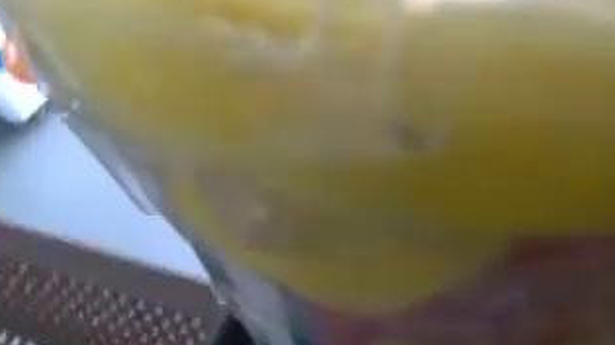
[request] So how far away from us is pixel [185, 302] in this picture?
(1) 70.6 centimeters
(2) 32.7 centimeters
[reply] (2)
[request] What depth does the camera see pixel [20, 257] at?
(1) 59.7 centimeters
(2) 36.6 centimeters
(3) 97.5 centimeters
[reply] (2)
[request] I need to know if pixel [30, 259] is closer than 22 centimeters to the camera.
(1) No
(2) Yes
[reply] (1)
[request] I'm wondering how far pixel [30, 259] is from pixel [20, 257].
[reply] 0.7 centimeters.
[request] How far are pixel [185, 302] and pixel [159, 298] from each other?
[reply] 1.7 centimeters.
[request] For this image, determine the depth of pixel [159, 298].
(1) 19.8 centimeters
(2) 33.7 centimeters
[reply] (2)
